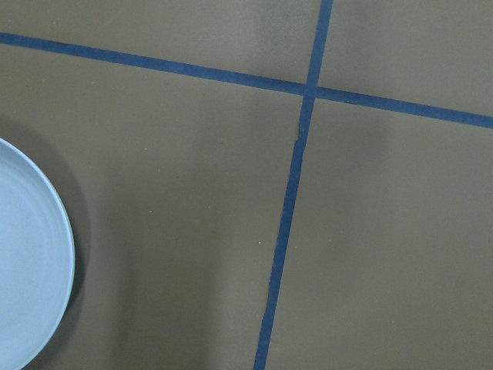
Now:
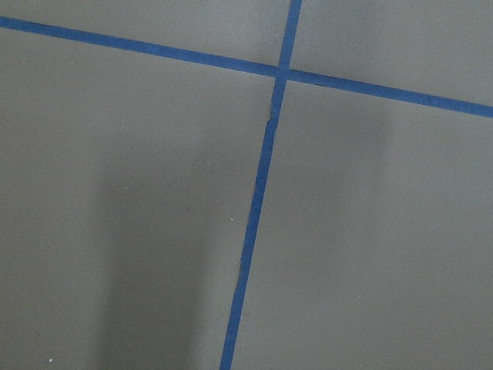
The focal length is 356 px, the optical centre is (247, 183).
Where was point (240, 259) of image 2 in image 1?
[269, 284]
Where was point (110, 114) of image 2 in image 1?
[133, 135]
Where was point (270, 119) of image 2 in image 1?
[298, 138]
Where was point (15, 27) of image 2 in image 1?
[33, 46]
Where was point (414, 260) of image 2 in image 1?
[449, 283]
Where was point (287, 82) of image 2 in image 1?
[316, 100]
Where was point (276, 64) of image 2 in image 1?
[304, 82]
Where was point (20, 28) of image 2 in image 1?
[39, 47]
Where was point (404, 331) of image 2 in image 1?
[439, 357]
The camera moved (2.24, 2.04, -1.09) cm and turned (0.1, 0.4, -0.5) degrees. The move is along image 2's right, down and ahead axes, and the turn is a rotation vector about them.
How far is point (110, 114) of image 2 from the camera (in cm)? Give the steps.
Same point in image 1: (133, 135)
Lens distortion: small
Corrected for the turn = (133, 135) rotated by (-0.1, -0.4, 0.5) degrees = (131, 135)
Parallax in x = 131 - 110 = 21 px
Pixels from centre = 131 - 247 = -116 px
Depth = (focal length * move right - pixels from centre * move ahead) / parallax = (356 * 2.24 - (-116) * (-1.09)) / 21 = (797.44 - 126.44) / 21 = 671 / 21 = 32.0 cm
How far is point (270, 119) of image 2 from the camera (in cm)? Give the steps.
Same point in image 1: (298, 138)
Lens distortion: small
Corrected for the turn = (298, 138) rotated by (-0.1, -0.4, 0.5) degrees = (296, 139)
Parallax in x = 296 - 270 = 26 px
Pixels from centre = 296 - 247 = 49 px
Depth = (focal length * move right - pixels from centre * move ahead) / parallax = (356 * 2.24 - 49 * (-1.09)) / 26 = (797.44 - (-53.41)) / 26 = 850.85 / 26 = 32.7 cm
